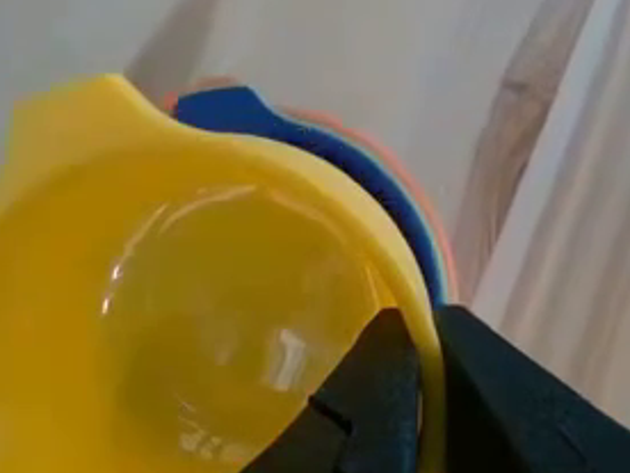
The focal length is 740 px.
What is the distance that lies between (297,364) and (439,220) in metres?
0.09

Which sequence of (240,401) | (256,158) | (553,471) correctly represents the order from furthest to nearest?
(240,401) → (256,158) → (553,471)

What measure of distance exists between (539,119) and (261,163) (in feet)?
0.41

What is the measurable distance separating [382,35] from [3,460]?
6.05 inches

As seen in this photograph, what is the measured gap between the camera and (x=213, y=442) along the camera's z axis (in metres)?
0.13

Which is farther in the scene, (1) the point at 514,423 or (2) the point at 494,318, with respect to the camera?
(2) the point at 494,318

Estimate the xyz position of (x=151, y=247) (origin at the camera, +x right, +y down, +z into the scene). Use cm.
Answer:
(-2.7, 0.2, 12.6)

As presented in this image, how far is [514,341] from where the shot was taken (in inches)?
7.77

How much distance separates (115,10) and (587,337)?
0.548 feet

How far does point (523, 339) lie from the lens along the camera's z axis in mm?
197

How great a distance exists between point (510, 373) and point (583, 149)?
0.458 ft

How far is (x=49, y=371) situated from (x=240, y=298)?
0.03 m

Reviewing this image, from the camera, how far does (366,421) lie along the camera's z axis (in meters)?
0.07

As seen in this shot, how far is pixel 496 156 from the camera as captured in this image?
206 mm

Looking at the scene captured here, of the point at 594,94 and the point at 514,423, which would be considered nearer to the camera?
the point at 514,423

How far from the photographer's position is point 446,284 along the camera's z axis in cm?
19.8

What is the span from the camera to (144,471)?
12.5cm

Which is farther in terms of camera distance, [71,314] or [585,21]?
[585,21]

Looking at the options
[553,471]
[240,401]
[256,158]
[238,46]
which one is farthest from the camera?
[238,46]

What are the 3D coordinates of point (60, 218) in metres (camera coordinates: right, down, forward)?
(-0.037, -0.003, 0.111)

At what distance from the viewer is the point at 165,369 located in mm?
128

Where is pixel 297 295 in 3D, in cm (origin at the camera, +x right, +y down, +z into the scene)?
(-0.3, 1.0, 12.4)

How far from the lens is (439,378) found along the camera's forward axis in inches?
3.45
